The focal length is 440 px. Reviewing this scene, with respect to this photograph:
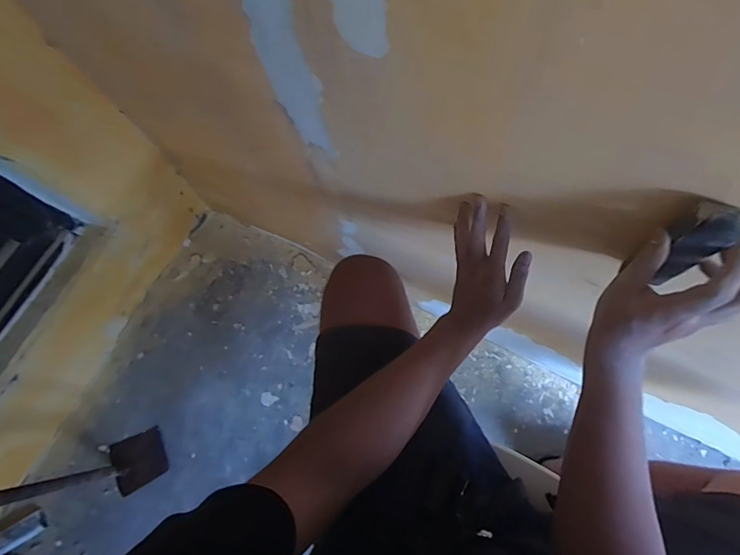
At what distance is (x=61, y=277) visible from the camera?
0.963 meters

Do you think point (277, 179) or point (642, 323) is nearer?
point (642, 323)

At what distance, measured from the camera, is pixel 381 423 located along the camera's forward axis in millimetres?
469

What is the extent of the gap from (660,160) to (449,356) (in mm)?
296

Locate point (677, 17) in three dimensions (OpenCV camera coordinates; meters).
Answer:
(0.161, -0.136, 0.218)

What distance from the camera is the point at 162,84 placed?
0.877 meters

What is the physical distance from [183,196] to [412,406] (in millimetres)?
912

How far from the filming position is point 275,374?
1132 mm

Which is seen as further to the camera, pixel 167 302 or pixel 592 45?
pixel 167 302

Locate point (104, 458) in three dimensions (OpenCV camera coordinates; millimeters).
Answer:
(-630, 433, 1085)

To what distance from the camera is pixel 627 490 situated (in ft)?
1.229

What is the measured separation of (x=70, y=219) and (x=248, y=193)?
0.358 metres

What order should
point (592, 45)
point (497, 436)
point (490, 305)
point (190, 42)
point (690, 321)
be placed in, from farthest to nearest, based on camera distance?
1. point (497, 436)
2. point (190, 42)
3. point (490, 305)
4. point (690, 321)
5. point (592, 45)

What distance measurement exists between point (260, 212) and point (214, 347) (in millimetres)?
378

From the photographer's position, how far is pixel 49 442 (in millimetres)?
1091

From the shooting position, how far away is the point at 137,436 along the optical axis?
1.104m

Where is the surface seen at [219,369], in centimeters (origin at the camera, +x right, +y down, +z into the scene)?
(-38.7, 23.9, 115.9)

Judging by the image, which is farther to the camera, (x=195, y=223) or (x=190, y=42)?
(x=195, y=223)

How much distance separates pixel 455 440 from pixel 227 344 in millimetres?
798

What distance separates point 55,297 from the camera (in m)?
0.964

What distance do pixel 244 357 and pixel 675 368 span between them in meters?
0.947

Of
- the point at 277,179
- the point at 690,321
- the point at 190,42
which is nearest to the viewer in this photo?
the point at 690,321

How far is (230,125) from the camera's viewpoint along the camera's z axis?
0.877m
